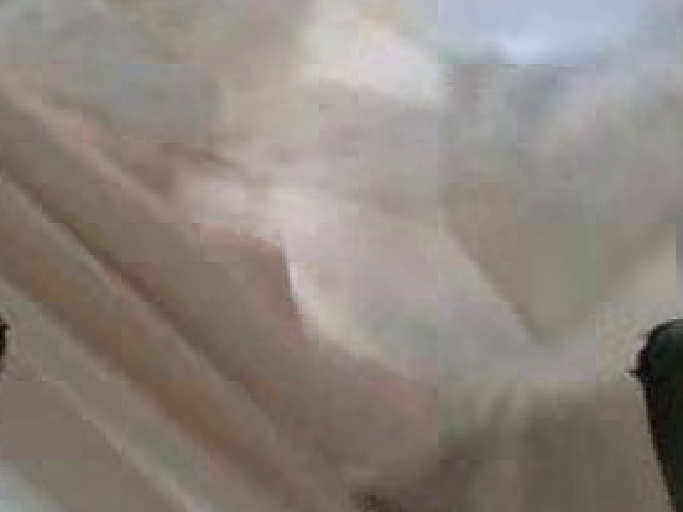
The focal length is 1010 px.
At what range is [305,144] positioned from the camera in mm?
1033

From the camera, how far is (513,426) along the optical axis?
2.690 feet

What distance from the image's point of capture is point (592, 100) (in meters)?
1.00

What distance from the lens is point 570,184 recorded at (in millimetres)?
940

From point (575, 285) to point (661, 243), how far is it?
0.09 m

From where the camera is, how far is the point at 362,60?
1.09 meters

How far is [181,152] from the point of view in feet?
3.48

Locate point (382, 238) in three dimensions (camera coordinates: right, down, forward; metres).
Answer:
(0.036, -0.015, 0.942)

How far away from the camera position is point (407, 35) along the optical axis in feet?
3.62

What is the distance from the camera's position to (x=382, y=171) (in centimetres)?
99.0

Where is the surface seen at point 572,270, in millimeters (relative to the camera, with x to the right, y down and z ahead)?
(200, 14, 888)

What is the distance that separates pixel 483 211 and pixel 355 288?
14.0 cm

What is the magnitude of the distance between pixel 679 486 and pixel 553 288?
0.80 metres

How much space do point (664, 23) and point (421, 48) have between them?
258 millimetres

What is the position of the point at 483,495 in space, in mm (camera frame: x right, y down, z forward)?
(112, 191, 794)

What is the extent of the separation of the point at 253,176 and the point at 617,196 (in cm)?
35.1

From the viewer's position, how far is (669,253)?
88.4 centimetres

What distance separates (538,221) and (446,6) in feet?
1.03
